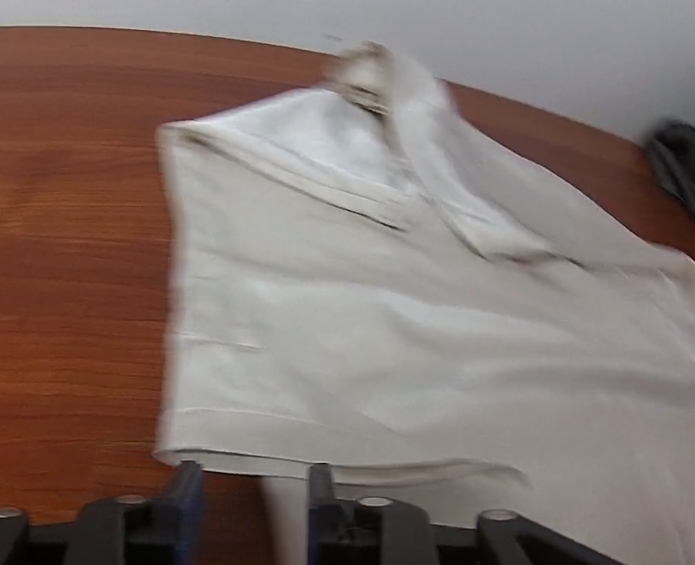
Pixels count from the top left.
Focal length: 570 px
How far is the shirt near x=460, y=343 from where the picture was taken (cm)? 34.1cm
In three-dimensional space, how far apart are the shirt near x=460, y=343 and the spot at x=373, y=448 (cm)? 10.4cm
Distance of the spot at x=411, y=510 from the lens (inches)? 4.0in
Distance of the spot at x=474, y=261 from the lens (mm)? 389mm
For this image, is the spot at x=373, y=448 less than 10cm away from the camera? Nope
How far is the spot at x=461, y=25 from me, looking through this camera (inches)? 25.5in
